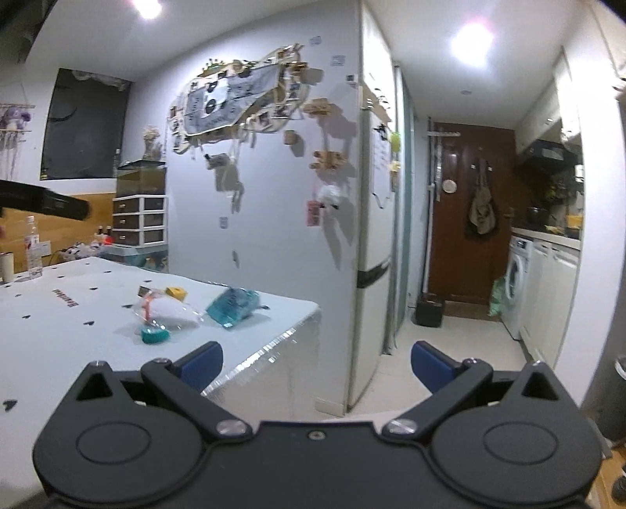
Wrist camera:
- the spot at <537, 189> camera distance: 233 cm
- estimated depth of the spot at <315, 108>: 104 cm
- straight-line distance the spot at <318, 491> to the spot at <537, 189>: 335 cm
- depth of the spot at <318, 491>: 4 cm
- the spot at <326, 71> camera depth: 100 cm
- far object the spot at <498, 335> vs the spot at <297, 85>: the spot at <498, 335>
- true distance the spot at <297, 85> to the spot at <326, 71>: 14 cm
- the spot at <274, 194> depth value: 121 cm
